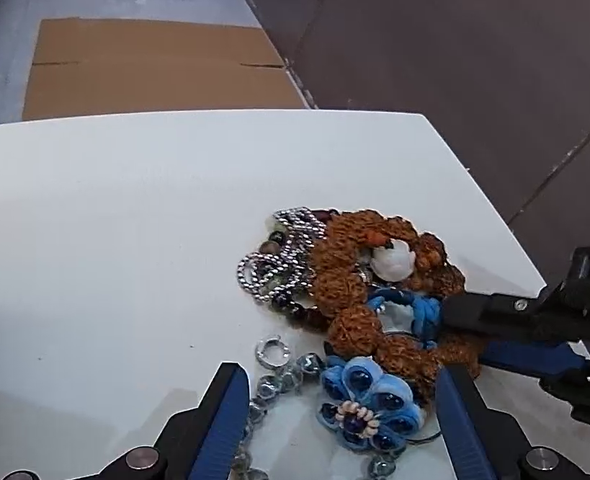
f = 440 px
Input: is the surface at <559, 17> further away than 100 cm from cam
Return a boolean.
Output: false
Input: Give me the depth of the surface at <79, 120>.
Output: 20.4 cm
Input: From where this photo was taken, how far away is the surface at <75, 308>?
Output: 14.9 cm
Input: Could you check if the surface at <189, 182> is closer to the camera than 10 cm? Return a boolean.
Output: false
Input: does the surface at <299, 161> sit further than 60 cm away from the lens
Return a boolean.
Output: false
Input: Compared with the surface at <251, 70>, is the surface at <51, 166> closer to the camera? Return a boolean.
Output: true
